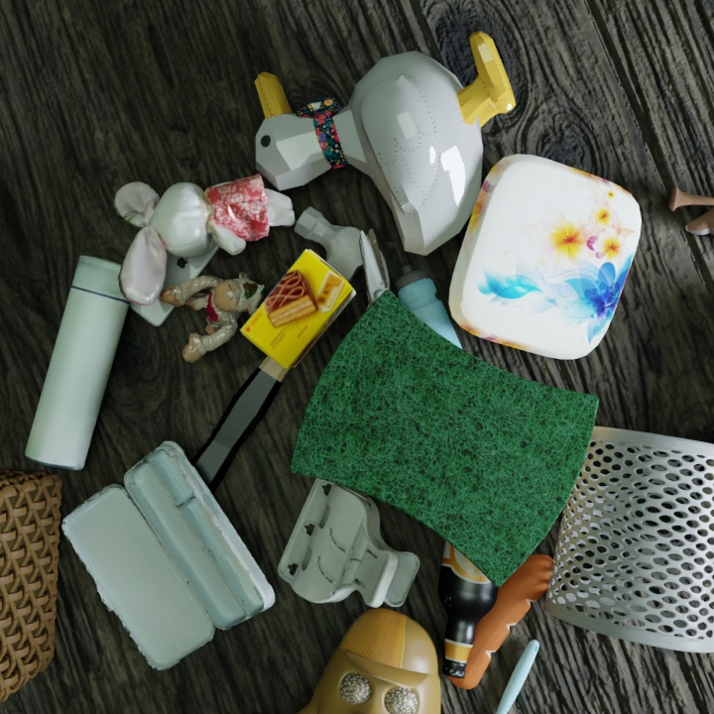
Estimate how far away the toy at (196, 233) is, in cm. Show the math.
Edges: (118, 213), (294, 213)
True span across the line of sight ≈ 18.5 cm
Apparent span = 294 - 118 = 176 px
Focal length ≈ 910 px
Depth = focal length · true span / apparent span = 910 · 18.5 / 176 = 95.7 cm
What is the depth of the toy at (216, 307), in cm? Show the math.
Edges: (184, 359), (264, 286)
True span across the line of sight ≈ 11.5 cm
Apparent span = √((264 - 184)² + (359 - 286)²) = 108 px
Depth = focal length · true span / apparent span = 910 · 11.5 / 108 = 96.9 cm
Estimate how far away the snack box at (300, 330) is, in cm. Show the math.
Edges: (333, 268), (263, 352)
True span across the line of sight ≈ 11.0 cm
Apparent span = √((333 - 263)² + (352 - 268)²) = 109 px
Depth = focal length · true span / apparent span = 910 · 11.0 / 109 = 91.8 cm
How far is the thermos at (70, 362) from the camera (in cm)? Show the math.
Edges: (110, 261), (51, 467)
True span across the line of sight ≈ 23.4 cm
Apparent span = √((110 - 51)² + (467 - 261)²) = 214 px
Depth = focal length · true span / apparent span = 910 · 23.4 / 214 = 99.5 cm
